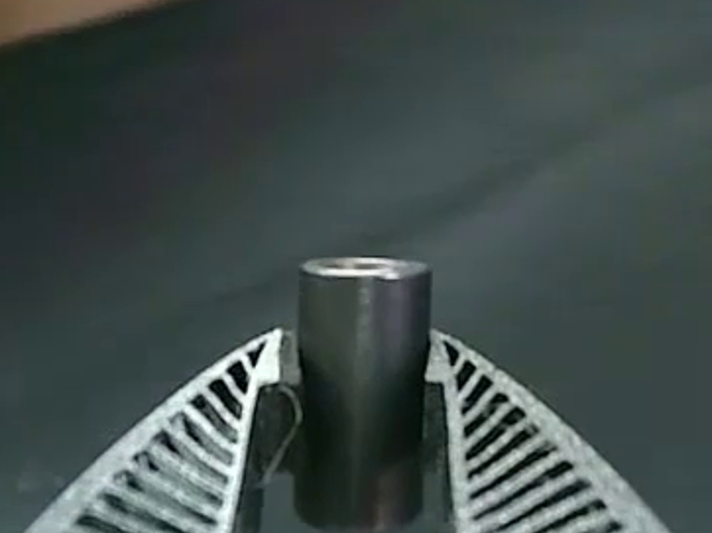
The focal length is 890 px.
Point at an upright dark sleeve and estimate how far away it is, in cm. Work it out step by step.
Location: (364, 423)
Edge pixels: (301, 391), (423, 397)
Size in the image = √((423 - 301)² + (397 - 391)²) = 122 px
Actual size ≈ 1.7 cm
Distance = focal length · actual size / size in the image = 890 · 1.7 / 122 = 12.4 cm
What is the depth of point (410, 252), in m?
0.318
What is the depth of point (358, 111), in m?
0.374
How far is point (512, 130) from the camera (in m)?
0.367
